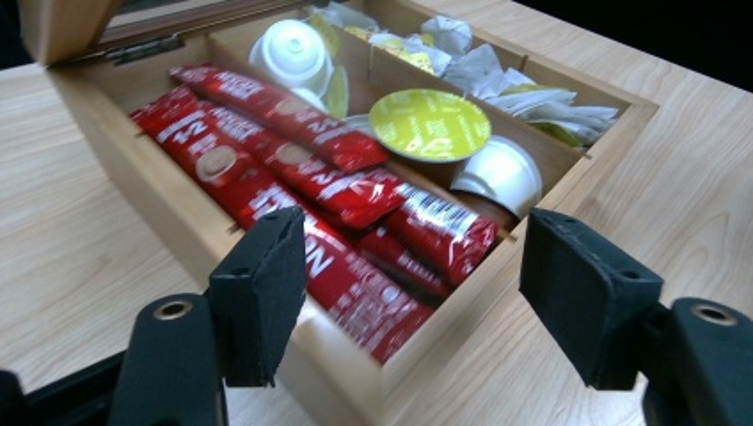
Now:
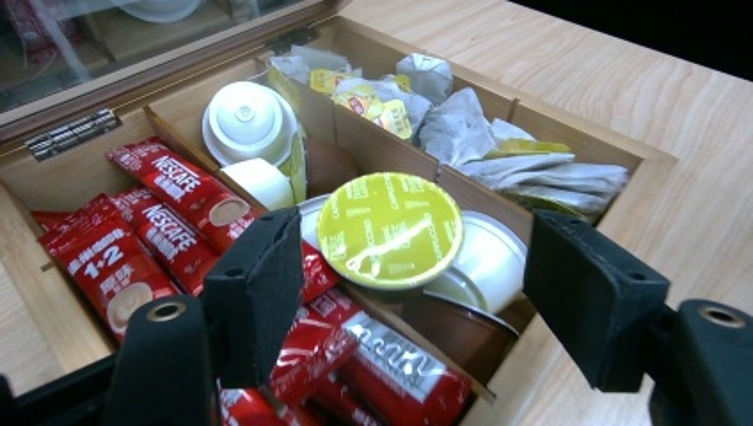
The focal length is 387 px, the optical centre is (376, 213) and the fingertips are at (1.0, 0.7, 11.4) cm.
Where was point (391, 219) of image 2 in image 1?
[431, 118]
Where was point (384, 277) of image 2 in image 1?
[427, 153]
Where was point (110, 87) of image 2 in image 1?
[179, 15]
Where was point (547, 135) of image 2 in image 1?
[553, 84]
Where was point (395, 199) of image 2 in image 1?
[433, 106]
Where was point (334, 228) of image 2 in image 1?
[384, 120]
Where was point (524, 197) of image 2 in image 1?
[534, 123]
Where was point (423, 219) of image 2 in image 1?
[457, 119]
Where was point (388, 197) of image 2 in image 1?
[427, 104]
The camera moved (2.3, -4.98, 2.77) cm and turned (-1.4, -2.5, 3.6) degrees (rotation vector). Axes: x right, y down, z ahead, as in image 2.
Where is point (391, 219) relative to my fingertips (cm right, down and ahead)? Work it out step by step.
In image 1: (431, 118)
Lens distortion: small
Corrected for the turn = (431, 118) rotated by (1.4, 2.5, -3.6) degrees = (442, 103)
Shift in y = 103 - 219 = -116 px
Pixels from centre = 103 - 213 = -110 px
Depth = (focal length * move down - pixels from centre * move ahead) / shift = (387 * (-4.98) - (-110) * 2.77) / (-116) = (-1927.26 - (-304.7)) / (-116) = -1622.56 / (-116) = 14.0 cm
Right of the camera = (x - centre x) * depth / focal length = (391 - 376) * 14.0 / 387 = 0.5 cm
Down from the camera = (y - centre y) * depth / focal length = (219 - 213) * 14.0 / 387 = 0.2 cm
From the fingertips = (right, down, depth) - fingertips = (0.5, 0.2, 14.0) - (1.0, 0.7, 11.4) = (-0.5, -0.5, 2.6) cm
Between the fingers? no
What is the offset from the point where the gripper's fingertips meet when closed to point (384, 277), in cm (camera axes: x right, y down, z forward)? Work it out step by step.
In image 1: (427, 153)
Lens distortion: small
Corrected for the turn = (427, 153) rotated by (1.4, 2.5, -3.6) degrees = (440, 139)
Shift in y = 139 - 277 = -138 px
Pixels from centre = 139 - 213 = -74 px
Depth = (focal length * move down - pixels from centre * move ahead) / shift = (387 * (-4.98) - (-74) * 2.77) / (-138) = (-1927.26 - (-204.98)) / (-138) = -1722.28 / (-138) = 12.5 cm
Right of the camera = (x - centre x) * depth / focal length = (384 - 376) * 12.5 / 387 = 0.3 cm
Down from the camera = (y - centre y) * depth / focal length = (277 - 213) * 12.5 / 387 = 2.1 cm
From the fingertips = (right, down, depth) - fingertips = (0.3, 2.1, 12.5) - (1.0, 0.7, 11.4) = (-0.7, 1.4, 1.1) cm
Between the fingers? maybe
